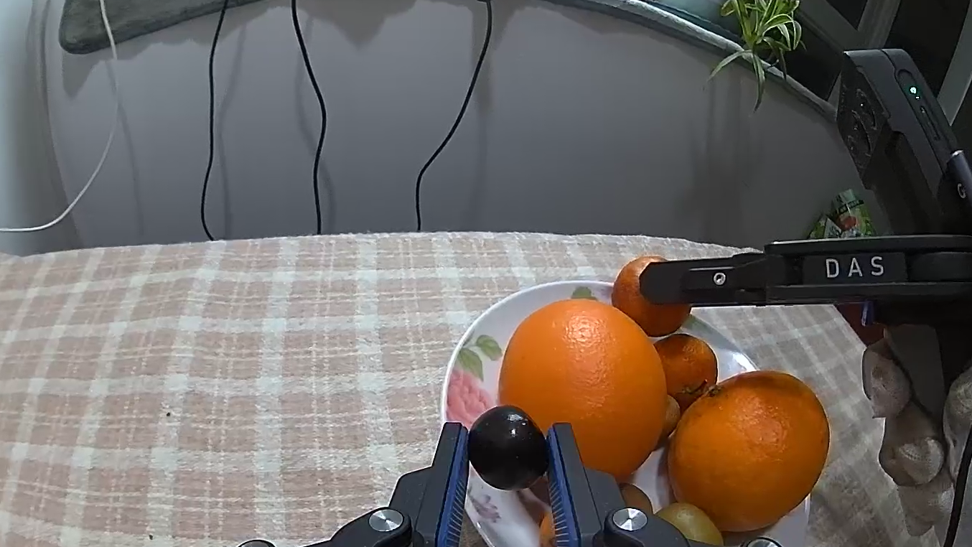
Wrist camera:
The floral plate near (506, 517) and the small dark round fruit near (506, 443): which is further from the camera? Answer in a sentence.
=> As for the floral plate near (506, 517) and the small dark round fruit near (506, 443), the farther away is the floral plate.
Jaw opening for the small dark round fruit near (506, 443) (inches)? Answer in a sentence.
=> For the small dark round fruit near (506, 443), the width is 0.8 inches.
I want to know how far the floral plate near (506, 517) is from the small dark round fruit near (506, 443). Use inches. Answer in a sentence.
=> The direct distance between the floral plate near (506, 517) and the small dark round fruit near (506, 443) works out to 1.7 inches.
